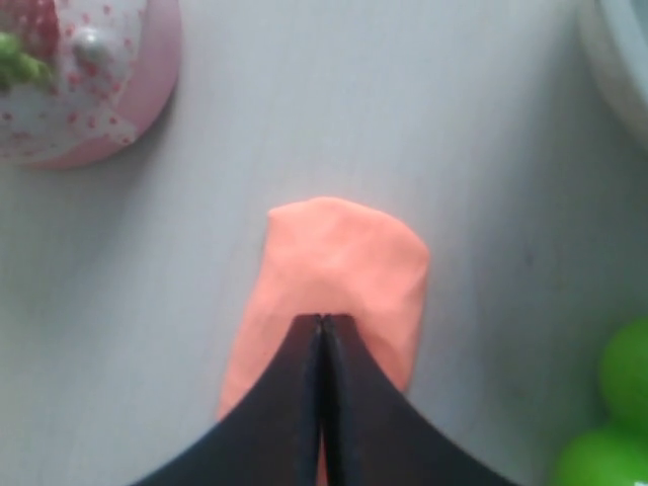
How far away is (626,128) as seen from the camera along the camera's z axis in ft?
0.359

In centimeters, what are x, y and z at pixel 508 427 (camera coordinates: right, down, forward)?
(4.2, 4.6, 11.2)

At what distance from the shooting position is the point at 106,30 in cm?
9.5

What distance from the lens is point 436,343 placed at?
0.369 feet

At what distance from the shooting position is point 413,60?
0.111m

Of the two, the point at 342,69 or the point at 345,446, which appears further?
the point at 342,69

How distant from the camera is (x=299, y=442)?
6.7cm

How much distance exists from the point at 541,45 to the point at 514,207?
0.036m

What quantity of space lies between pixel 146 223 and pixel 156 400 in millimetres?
41

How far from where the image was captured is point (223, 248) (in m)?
0.114

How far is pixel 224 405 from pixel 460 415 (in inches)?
2.07

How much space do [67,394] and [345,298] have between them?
0.070 meters

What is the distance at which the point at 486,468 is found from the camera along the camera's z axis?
63 millimetres

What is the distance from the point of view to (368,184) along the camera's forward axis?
0.112 m

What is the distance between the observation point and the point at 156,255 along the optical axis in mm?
115

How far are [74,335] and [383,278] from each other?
7.3 cm

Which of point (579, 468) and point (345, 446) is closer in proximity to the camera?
point (345, 446)

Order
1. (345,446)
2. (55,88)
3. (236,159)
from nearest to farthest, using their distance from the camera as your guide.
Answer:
(345,446), (55,88), (236,159)

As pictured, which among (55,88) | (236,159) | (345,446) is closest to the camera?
(345,446)

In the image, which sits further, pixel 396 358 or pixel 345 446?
pixel 396 358

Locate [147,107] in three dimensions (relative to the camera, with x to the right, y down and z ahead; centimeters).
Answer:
(-3.9, -2.5, 11.1)

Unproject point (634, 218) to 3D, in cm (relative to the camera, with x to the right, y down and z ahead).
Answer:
(6.8, 0.0, 11.0)

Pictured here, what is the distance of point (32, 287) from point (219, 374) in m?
0.048
